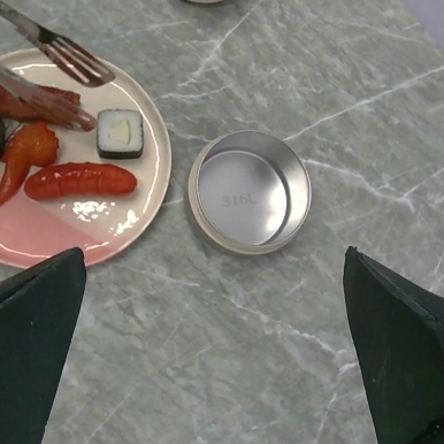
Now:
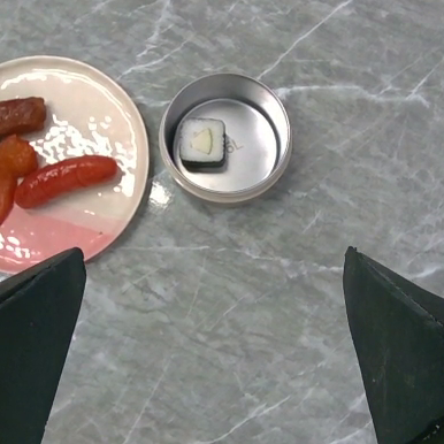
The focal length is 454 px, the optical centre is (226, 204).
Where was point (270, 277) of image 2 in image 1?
[248, 329]
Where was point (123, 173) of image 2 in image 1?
[139, 192]
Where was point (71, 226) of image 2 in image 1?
[73, 229]
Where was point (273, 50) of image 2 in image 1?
[299, 121]
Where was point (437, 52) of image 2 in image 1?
[430, 168]
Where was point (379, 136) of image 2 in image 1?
[369, 225]
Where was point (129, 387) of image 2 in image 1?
[85, 406]
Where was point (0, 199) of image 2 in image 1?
[7, 181]
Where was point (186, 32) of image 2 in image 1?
[228, 79]
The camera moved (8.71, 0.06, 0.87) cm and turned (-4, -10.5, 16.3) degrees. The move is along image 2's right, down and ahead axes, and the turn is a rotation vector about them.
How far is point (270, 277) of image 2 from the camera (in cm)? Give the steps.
Same point in image 1: (248, 329)
Lens distortion: small
Corrected for the turn = (248, 329) rotated by (4, 10.5, -16.3) degrees = (362, 276)
Shift in x = 362 − 270 = 92 px
Pixels from centre = 362 − 226 = 136 px
Depth = (focal length × move right − pixels from centre × move ahead) ÷ shift = (454 × 8.71 − 136 × 0.87) ÷ 92 = (3954.34 − 118.32) ÷ 92 = 3836.02 ÷ 92 = 41.7 cm
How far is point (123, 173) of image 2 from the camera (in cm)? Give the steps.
Same point in image 1: (139, 192)
Lens distortion: small
Corrected for the turn = (139, 192) rotated by (4, 10.5, -16.3) degrees = (218, 174)
Shift in x = 218 − 123 = 95 px
Pixels from centre = 218 − 226 = -8 px
Depth = (focal length × move right − pixels from centre × move ahead) ÷ shift = (454 × 8.71 − (-8) × 0.87) ÷ 95 = (3954.34 − (-6.96)) ÷ 95 = 3961.3 ÷ 95 = 41.7 cm
